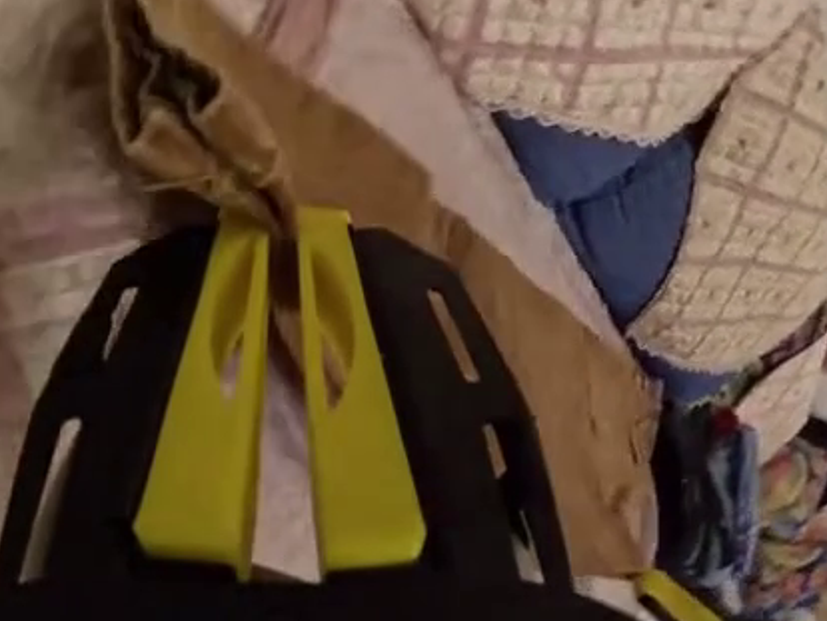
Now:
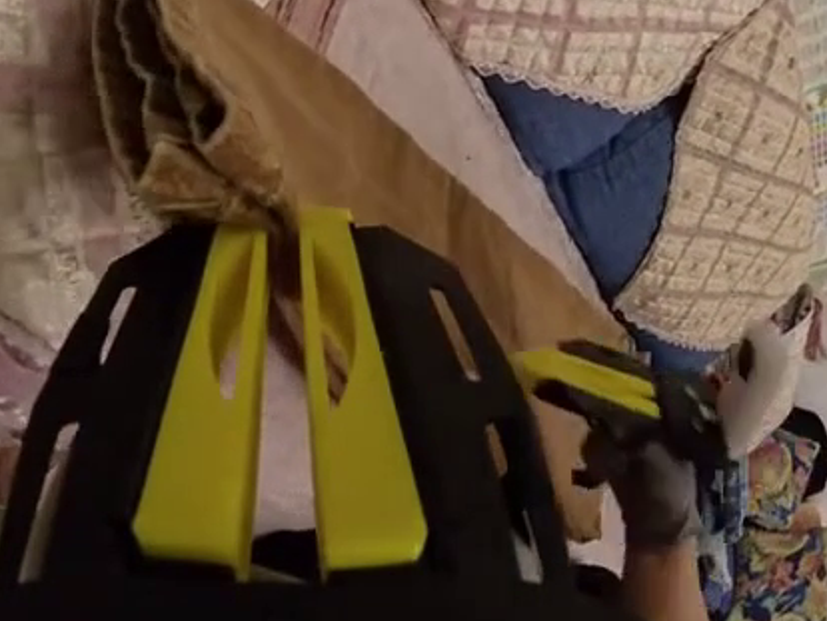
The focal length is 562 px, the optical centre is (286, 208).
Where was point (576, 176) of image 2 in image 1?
[589, 207]
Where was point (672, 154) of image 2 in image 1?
[692, 184]
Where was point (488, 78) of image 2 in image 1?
[495, 113]
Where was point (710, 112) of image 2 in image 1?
[733, 139]
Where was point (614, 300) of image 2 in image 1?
[626, 328]
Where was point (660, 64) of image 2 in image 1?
[682, 94]
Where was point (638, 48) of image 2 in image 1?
[660, 78]
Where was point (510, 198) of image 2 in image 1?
[517, 237]
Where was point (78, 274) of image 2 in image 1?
out of view
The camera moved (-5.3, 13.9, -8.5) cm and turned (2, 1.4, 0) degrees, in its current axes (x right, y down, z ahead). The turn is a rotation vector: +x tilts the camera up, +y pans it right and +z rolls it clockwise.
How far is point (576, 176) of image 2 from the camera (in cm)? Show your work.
In image 1: (589, 207)
Lens distortion: too large to triangulate
Depth ≈ 152.1 cm
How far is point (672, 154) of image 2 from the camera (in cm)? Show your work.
In image 1: (692, 184)
Lens distortion: too large to triangulate
Depth ≈ 142.3 cm
